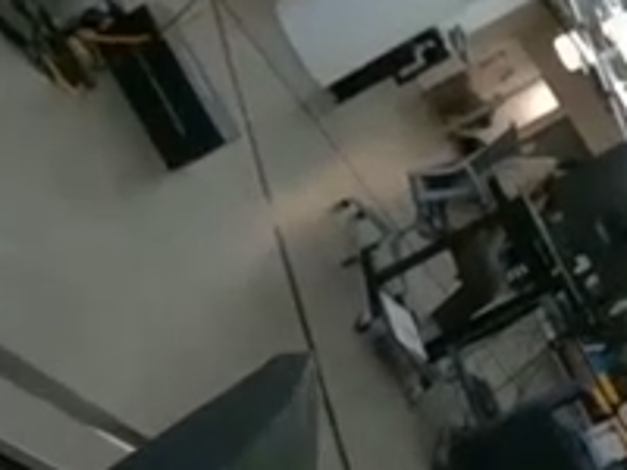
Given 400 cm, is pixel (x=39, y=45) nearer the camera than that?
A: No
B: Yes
B: Yes
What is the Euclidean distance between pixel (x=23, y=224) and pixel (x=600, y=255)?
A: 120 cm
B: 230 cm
B: 230 cm
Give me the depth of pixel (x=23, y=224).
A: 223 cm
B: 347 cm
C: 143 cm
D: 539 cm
A: 223 cm
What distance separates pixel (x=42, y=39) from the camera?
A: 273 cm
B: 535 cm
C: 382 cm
A: 273 cm
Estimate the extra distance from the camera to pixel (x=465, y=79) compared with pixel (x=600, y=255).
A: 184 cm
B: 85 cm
B: 85 cm
